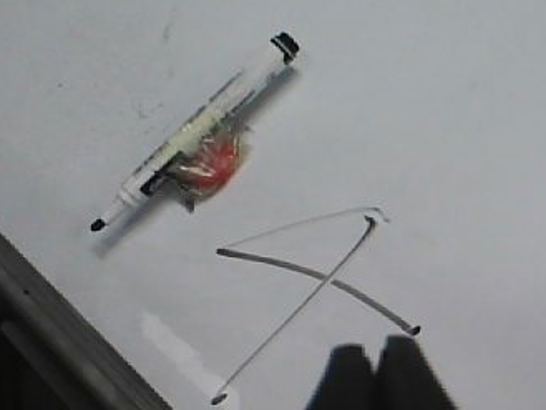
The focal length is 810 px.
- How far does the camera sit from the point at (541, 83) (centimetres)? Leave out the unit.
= 36
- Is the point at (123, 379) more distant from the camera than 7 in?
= Yep
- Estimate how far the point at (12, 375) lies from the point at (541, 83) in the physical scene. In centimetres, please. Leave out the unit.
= 43
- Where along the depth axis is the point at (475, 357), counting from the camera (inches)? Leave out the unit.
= 13
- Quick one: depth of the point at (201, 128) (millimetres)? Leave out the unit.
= 420
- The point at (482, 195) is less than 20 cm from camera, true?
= Nope
